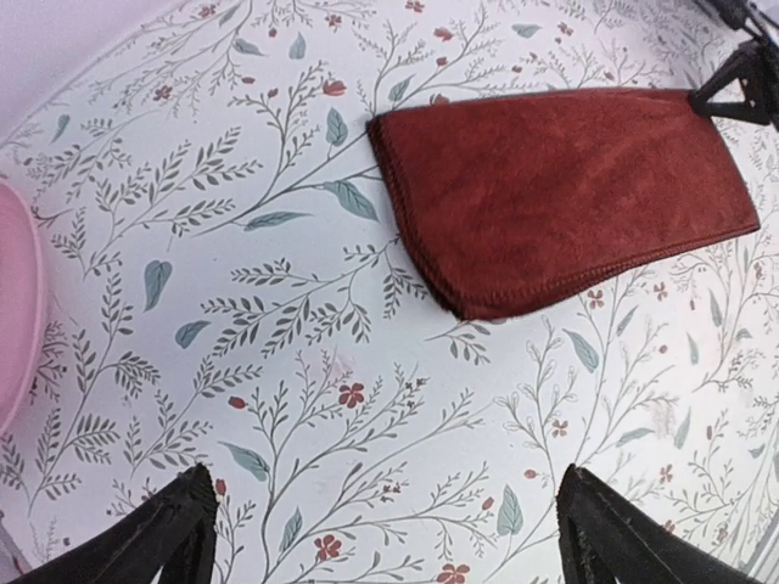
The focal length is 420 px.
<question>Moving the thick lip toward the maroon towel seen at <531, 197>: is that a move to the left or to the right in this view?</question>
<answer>right</answer>
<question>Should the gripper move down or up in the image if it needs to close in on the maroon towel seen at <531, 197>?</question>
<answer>up</answer>
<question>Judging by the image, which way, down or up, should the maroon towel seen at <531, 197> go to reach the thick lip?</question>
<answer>down</answer>
